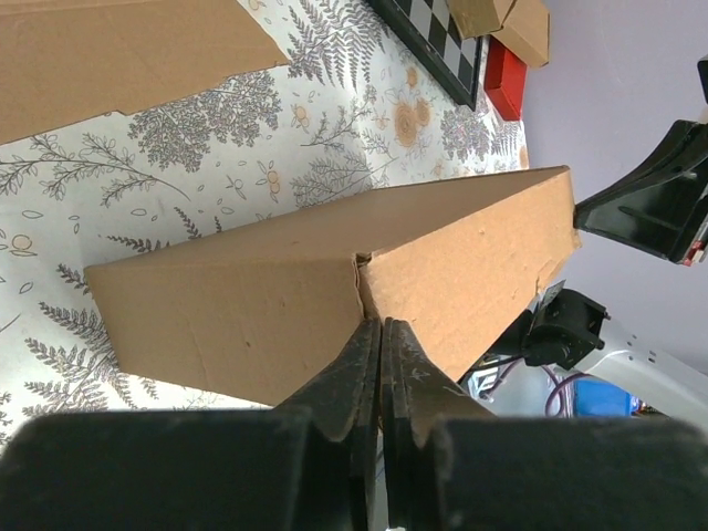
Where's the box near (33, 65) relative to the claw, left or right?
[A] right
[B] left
[B] left
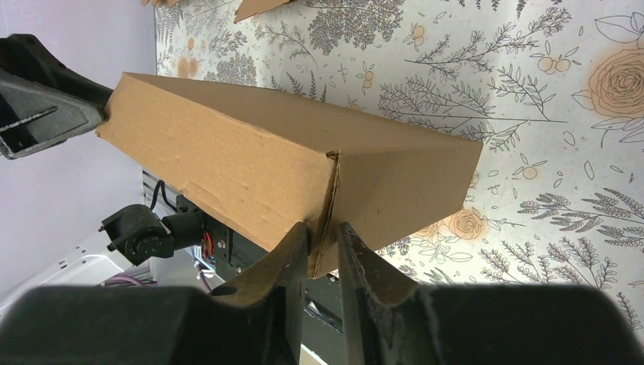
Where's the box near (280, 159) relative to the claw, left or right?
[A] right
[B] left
[B] left
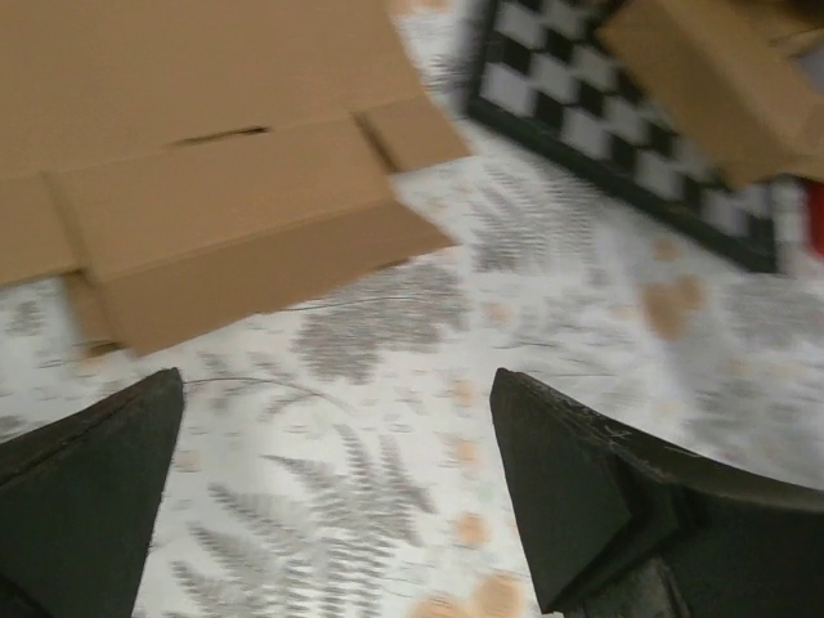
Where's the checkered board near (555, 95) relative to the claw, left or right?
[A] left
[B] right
[B] right
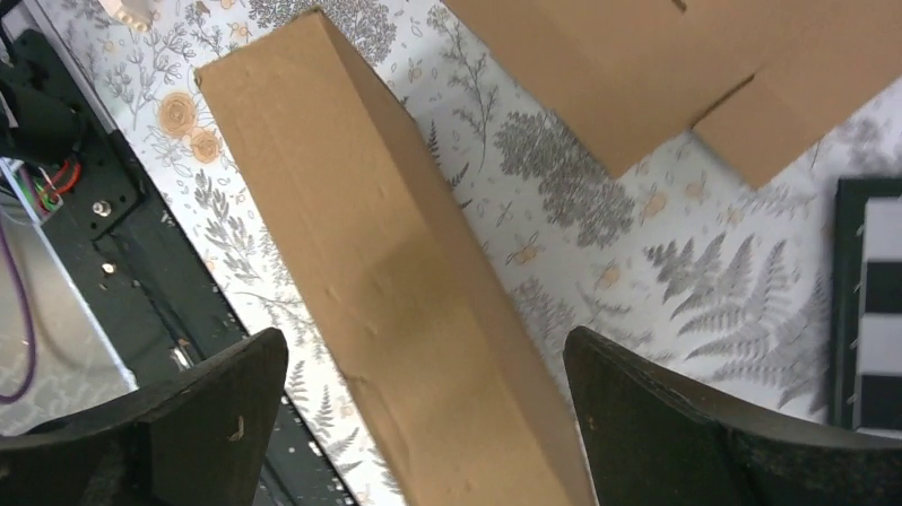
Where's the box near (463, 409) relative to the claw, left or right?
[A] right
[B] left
[A] right
